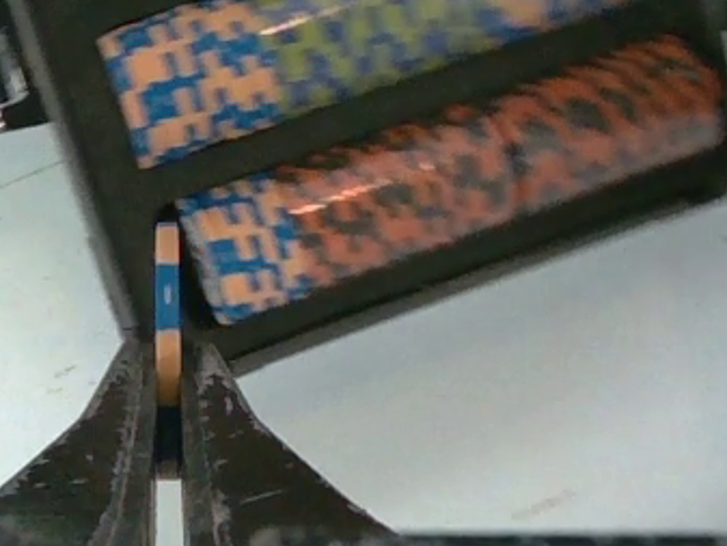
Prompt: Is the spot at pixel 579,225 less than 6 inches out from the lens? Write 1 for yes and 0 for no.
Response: 0

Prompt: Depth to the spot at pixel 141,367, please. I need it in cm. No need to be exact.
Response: Roughly 12 centimeters

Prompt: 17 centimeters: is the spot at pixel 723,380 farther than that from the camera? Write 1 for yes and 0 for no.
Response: 1

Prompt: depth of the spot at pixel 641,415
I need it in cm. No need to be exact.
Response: Roughly 39 centimeters

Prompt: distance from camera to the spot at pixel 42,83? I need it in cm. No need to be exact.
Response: Roughly 24 centimeters

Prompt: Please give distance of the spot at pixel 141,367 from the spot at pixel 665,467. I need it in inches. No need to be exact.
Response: Roughly 13 inches

